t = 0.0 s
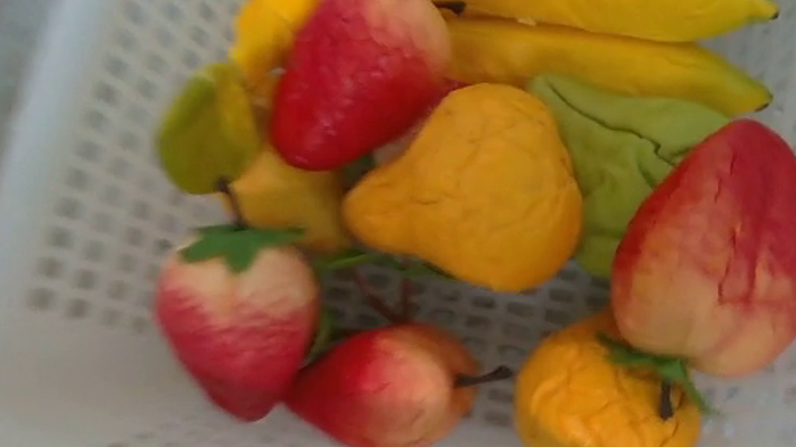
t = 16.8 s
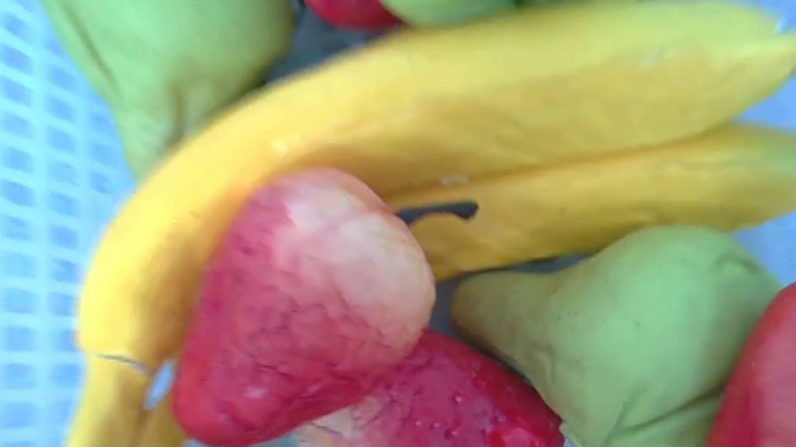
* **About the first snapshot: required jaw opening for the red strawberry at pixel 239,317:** 0.05 m
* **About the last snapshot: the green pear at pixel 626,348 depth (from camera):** 0.13 m
